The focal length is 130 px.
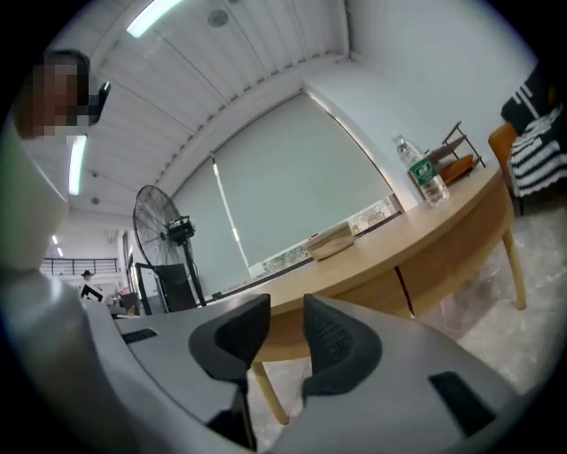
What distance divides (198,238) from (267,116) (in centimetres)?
228.8

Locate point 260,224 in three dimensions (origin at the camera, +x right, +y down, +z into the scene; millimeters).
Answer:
(-301, -5, 1619)

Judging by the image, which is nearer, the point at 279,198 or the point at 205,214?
the point at 279,198

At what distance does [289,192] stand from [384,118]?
1.419 meters

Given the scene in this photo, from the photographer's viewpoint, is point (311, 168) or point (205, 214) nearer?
point (311, 168)

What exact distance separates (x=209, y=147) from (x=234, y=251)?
189.7cm

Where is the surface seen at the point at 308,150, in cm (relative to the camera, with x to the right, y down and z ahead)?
(29.9, -93.0, 152.2)

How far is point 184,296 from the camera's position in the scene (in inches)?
56.90

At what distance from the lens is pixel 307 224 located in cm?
143.0

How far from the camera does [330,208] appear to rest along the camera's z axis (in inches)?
54.02

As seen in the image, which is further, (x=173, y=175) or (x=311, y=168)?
(x=173, y=175)

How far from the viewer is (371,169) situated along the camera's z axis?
1.265 m

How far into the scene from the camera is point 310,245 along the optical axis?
58.2 centimetres

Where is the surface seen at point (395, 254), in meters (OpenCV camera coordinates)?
(0.194, 0.050, 0.192)

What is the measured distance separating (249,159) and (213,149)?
36.67 inches

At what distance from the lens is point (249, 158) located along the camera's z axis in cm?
180.3

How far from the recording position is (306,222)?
1.439m

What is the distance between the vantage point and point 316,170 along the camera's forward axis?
1.464 meters

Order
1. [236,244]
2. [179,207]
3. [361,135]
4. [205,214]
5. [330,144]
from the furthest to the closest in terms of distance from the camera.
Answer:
1. [179,207]
2. [205,214]
3. [236,244]
4. [330,144]
5. [361,135]

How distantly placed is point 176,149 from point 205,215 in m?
1.509

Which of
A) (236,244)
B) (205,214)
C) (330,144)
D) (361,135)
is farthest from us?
(205,214)

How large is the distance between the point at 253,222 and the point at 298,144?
1163 millimetres

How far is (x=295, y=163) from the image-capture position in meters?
1.558
